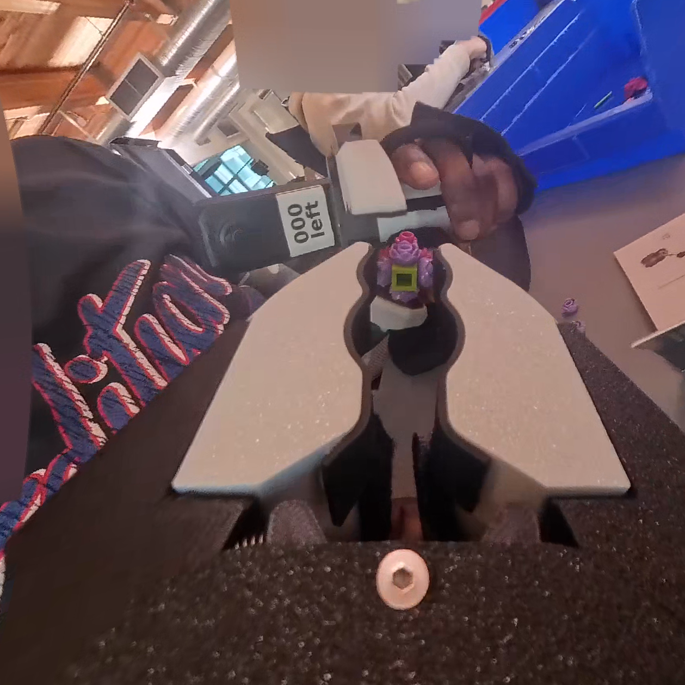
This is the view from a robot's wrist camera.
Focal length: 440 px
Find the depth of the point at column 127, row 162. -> 398 mm
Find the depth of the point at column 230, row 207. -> 249 mm
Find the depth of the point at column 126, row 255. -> 330 mm
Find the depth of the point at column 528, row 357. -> 83 mm
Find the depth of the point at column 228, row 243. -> 254 mm
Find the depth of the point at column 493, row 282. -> 103 mm
